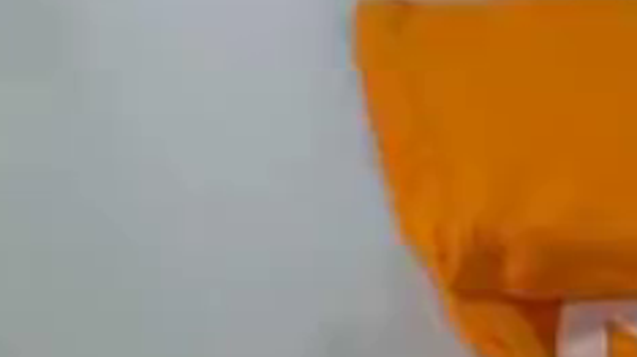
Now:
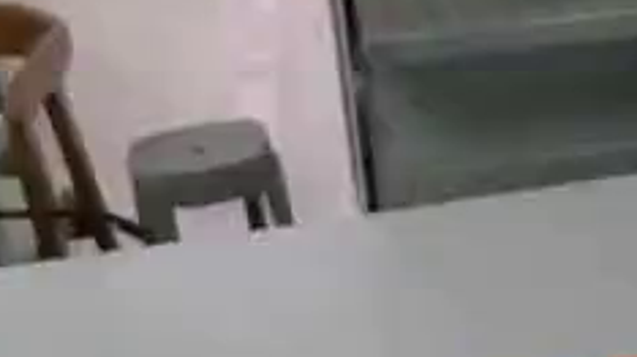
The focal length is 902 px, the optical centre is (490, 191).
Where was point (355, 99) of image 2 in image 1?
out of view
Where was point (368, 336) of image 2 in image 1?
out of view
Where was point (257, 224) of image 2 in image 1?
hidden
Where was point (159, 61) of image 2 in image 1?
out of view
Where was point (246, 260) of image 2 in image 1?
out of view
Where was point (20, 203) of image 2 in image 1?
out of view
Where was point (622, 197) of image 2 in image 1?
out of view
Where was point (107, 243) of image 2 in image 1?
hidden
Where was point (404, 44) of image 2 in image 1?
out of view
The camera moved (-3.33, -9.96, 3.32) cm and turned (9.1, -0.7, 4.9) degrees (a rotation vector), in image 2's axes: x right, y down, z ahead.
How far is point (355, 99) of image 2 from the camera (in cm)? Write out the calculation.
Same point in image 1: out of view, so can't triangulate
Depth by eye ≈ 119.2 cm
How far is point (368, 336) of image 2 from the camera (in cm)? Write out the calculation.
Same point in image 1: out of view, so can't triangulate
Depth by eye ≈ 47.7 cm
